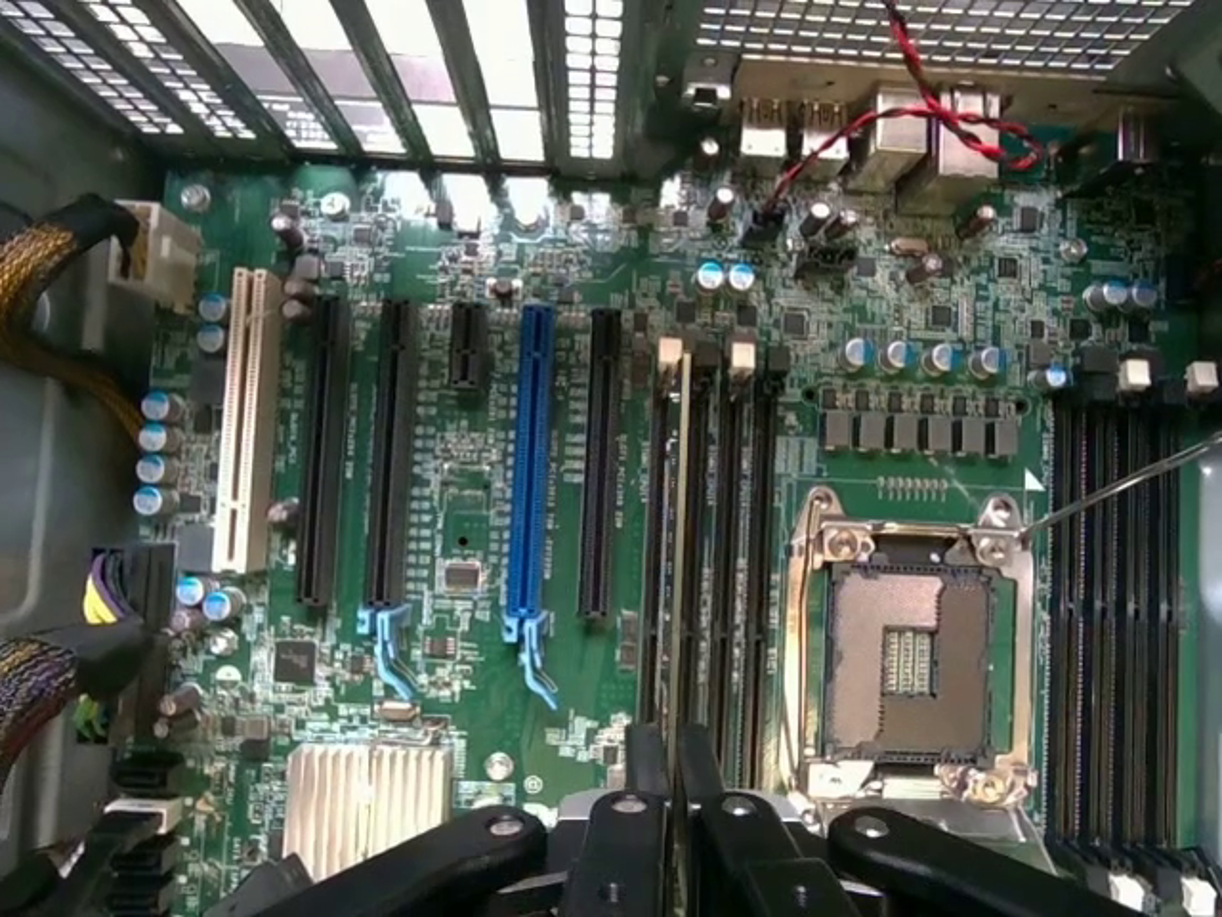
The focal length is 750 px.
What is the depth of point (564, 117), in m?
0.196
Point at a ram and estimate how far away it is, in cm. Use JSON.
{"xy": [674, 514], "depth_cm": 22.3}
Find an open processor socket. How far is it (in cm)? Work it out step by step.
Position in the image: (905, 650)
Edge pixels: (907, 524), (907, 799)
Apparent span = 799 - 524 = 275 px
True span: about 8.2 cm
Depth = focal length * true span / apparent span = 750 * 8.2 / 275 = 22.4 cm
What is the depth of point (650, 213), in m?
0.233
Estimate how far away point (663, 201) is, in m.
0.233
